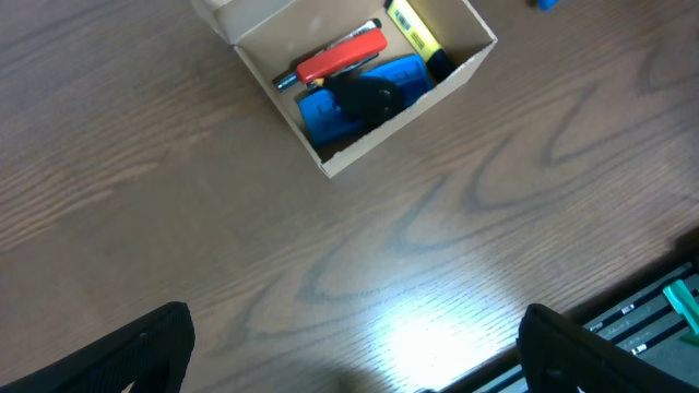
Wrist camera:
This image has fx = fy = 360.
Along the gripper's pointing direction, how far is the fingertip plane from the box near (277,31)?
Approximately 0.297 m
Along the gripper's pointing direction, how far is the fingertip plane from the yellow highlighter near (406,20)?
Approximately 0.367 m
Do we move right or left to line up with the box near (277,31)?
Left
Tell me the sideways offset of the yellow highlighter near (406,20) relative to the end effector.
0.061 m to the right
